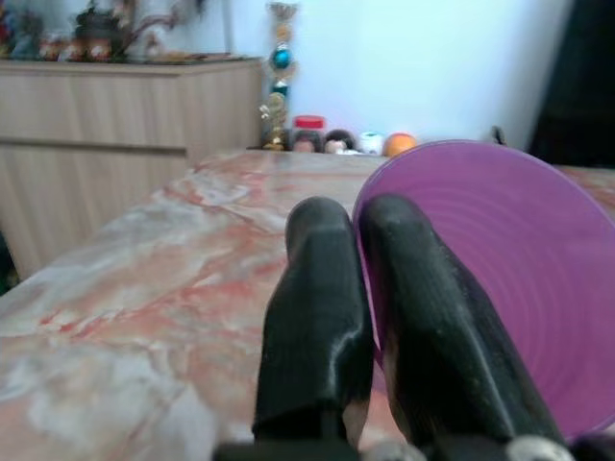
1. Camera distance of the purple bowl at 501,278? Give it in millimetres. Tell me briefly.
Measured from the camera, the purple bowl at 501,278 is 120 mm away.
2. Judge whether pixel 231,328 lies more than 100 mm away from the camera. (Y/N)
Y
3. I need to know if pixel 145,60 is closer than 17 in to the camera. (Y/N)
N
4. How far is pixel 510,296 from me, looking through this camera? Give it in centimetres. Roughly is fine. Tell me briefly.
The distance between the lens and pixel 510,296 is 12 cm.
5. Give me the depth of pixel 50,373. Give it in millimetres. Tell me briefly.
Relative to the camera, pixel 50,373 sits at a depth of 259 mm.
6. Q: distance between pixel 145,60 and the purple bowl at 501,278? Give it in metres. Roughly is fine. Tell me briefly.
Measured in 3D, the distance from pixel 145,60 to the purple bowl at 501,278 is 0.94 m.
